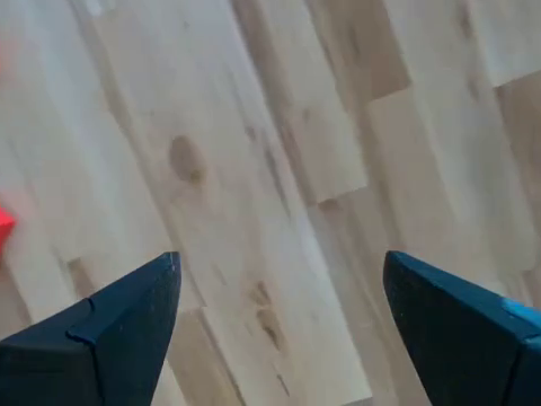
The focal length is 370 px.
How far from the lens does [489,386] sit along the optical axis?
68 mm

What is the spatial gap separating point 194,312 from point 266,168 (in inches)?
4.48

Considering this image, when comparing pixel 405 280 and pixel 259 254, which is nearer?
pixel 405 280

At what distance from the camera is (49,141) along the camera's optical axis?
244 millimetres

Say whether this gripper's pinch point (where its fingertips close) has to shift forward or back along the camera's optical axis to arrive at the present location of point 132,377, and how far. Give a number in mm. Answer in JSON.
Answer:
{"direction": "back", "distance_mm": 38}

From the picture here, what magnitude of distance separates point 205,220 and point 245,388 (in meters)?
0.126

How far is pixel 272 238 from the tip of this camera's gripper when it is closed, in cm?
13.7

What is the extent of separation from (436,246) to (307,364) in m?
0.120

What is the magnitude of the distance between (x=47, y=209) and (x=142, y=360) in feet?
0.720

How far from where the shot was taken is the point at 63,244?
25.3 cm

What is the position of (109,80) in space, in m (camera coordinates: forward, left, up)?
(0.236, 0.107, 0.081)

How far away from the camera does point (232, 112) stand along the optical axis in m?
0.236

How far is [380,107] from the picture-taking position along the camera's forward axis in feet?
0.761

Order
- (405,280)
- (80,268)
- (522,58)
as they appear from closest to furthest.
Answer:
(405,280)
(522,58)
(80,268)

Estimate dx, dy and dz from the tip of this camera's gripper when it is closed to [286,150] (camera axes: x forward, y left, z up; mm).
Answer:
(128, -5, 53)

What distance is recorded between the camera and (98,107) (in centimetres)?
23.9

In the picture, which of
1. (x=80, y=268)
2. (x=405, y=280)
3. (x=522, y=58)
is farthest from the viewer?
(x=80, y=268)

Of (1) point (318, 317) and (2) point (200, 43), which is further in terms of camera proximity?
(1) point (318, 317)

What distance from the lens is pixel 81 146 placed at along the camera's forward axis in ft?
0.798

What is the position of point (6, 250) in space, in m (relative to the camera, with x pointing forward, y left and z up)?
(0.256, 0.194, -0.035)

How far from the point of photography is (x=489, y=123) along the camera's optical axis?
9.08 inches

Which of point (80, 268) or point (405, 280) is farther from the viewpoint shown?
point (80, 268)

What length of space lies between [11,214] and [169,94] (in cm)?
14.5

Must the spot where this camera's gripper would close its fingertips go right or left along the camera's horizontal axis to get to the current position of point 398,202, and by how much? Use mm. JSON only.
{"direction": "right", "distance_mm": 77}

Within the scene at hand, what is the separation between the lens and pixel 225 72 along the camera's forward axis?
0.764 feet

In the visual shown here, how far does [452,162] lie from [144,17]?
217 mm

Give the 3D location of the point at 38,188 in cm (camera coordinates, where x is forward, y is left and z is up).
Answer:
(24.9, 16.4, 1.0)
